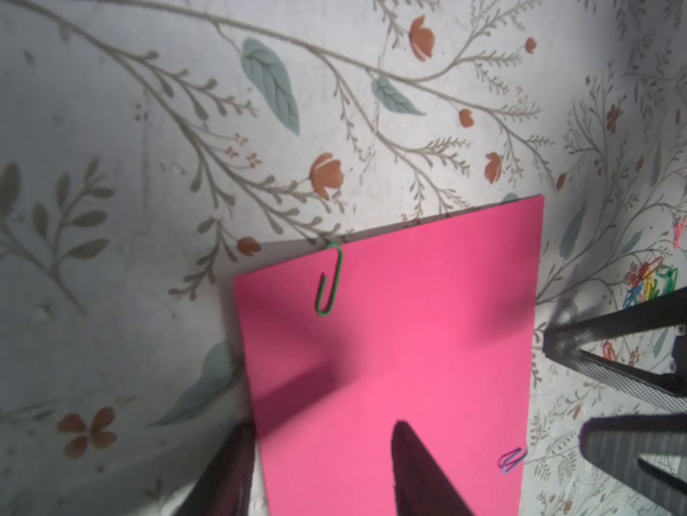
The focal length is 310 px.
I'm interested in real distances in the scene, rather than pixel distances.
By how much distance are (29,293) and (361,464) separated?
118mm

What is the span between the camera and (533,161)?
0.148m

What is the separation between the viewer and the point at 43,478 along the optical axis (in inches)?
2.72

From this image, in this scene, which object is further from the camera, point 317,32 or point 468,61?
point 468,61

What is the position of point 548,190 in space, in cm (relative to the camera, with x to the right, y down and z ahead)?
(9.7, -3.0, 15.8)

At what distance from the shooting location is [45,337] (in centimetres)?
6.5

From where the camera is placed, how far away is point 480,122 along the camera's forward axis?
0.126m

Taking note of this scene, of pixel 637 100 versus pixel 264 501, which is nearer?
pixel 264 501

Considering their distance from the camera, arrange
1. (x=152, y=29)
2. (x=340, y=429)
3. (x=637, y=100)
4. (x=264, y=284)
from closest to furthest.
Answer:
1. (x=152, y=29)
2. (x=264, y=284)
3. (x=340, y=429)
4. (x=637, y=100)

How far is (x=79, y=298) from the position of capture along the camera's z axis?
6.7 cm

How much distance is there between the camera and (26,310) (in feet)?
0.205

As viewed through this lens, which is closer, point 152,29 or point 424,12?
point 152,29

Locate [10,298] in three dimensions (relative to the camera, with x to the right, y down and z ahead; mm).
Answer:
(-71, 8, 61)

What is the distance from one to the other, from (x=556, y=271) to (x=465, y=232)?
7.8 centimetres

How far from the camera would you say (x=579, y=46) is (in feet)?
0.491

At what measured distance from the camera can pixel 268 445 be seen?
10.0cm

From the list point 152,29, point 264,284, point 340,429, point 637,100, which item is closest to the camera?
point 152,29

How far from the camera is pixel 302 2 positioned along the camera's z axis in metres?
0.083

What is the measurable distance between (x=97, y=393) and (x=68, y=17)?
7.8 centimetres

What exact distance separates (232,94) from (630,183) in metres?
0.234

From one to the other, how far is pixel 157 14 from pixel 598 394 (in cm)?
31.2

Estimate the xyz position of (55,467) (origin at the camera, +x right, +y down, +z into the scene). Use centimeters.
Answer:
(-7.0, 4.8, 7.0)
